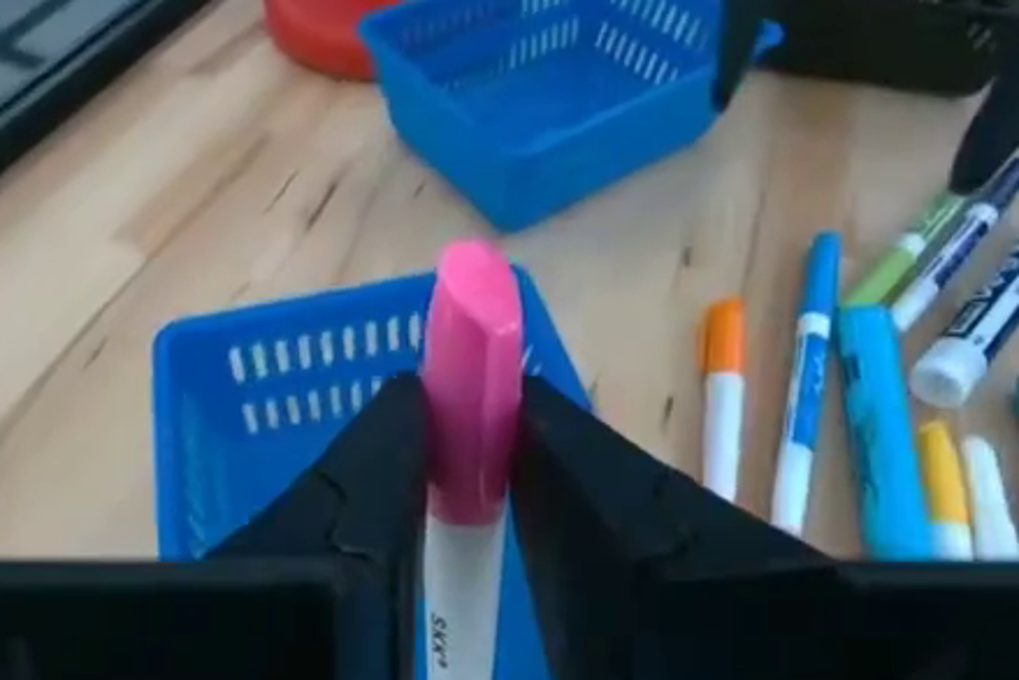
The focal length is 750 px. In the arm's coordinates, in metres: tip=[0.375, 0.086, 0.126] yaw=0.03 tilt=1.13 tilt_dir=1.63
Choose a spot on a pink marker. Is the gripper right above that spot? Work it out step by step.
Pink marker: at (472, 356)
Where the gripper would land: (471, 412)
Error right in the picture ≈ 0.000 m
Error up in the picture ≈ -0.006 m (as if seen from straight overhead; perspective puts the point's pixel above the landing spot)
Picture right, in the arm's axes = (cos(yaw), sin(yaw)) = (cos(0.03), sin(0.03)) = (1.000, 0.030)
Picture up, in the arm's axes = (-sin(yaw), cos(yaw)) = (-0.030, 1.000)
Move = error right × picture right + error up × picture up = 0.000 × (1.000, 0.030) + (-0.006) × (-0.030, 1.000) = (0.000, -0.006) m
New position = tip + move = (0.375, 0.086) + (0.000, -0.006) = (0.375, 0.080) m
Distance to move = √(0.000² + (-0.006)²) = 0.006 m
Lined up (within 0.02 m)? 0.006 < 0.02, so yes
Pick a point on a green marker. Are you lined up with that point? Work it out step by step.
Green marker: at (873, 288)
Where the gripper would land: (471, 412)
Error right in the picture ≈ 0.164 m
Error up in the picture ≈ 0.137 m
Picture right, in the arm's axes = (cos(yaw), sin(yaw)) = (cos(0.03), sin(0.03)) = (1.000, 0.030)
Picture up, in the arm's axes = (-sin(yaw), cos(yaw)) = (-0.030, 1.000)
Move = error right × picture right + error up × picture up = 0.164 × (1.000, 0.030) + 0.137 × (-0.030, 1.000) = (0.160, 0.142) m
New position = tip + move = (0.375, 0.086) + (0.160, 0.142) = (0.535, 0.228) m
Distance to move = √(0.160² + 0.142²) = 0.214 m
Lined up (within 0.02 m)? 0.214 ≥ 0.02, so no
